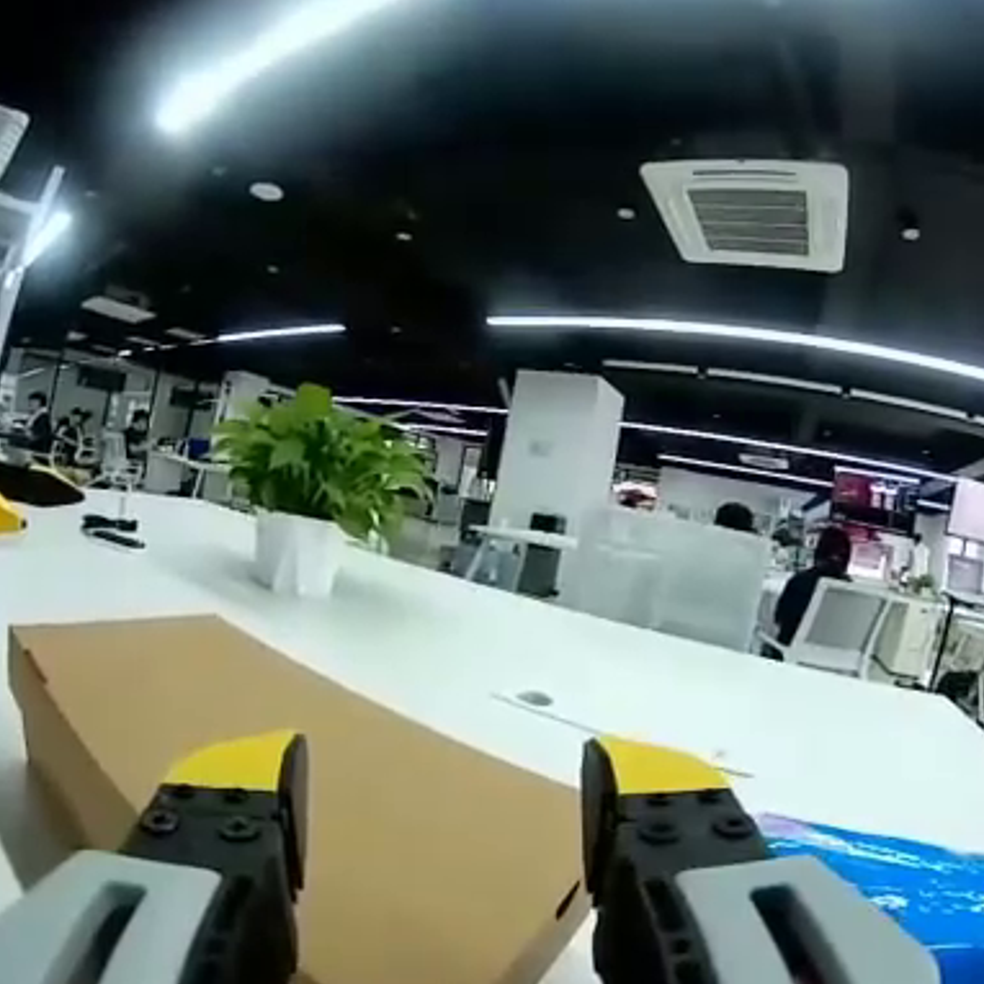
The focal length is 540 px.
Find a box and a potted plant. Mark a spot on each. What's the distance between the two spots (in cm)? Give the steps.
Box: at (444, 900), depth: about 12.5 cm
Potted plant: at (323, 475), depth: about 79.1 cm
Gap across the image: about 22.0 cm
Depth gap = 79.1 - 12.5 = 66.6 cm
Straight-line distance = sqrt(gap across the image^2 + depth gap^2) = sqrt(22.0^2 + 66.6^2) = 70.1 cm
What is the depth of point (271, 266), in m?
4.093
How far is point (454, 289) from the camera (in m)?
4.093
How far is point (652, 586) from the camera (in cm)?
112.9
